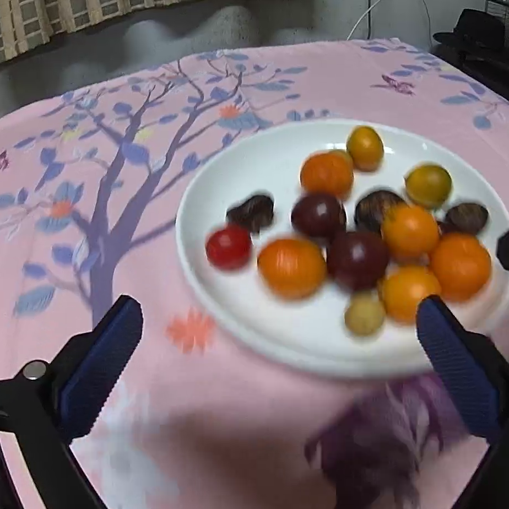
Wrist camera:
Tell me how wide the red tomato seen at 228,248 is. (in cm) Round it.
Just about 3 cm.
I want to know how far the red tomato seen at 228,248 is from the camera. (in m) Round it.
About 0.22 m from the camera.
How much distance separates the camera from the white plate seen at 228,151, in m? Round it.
0.30 m, roughly.
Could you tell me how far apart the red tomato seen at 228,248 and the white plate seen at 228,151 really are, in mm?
Roughly 109 mm.
